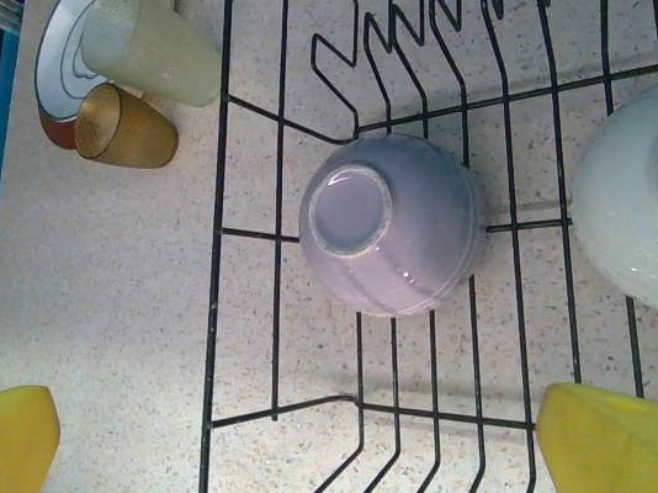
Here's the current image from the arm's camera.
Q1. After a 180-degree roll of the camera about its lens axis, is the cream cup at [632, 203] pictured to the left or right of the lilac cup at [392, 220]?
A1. left

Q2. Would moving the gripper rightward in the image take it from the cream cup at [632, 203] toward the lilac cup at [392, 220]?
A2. no

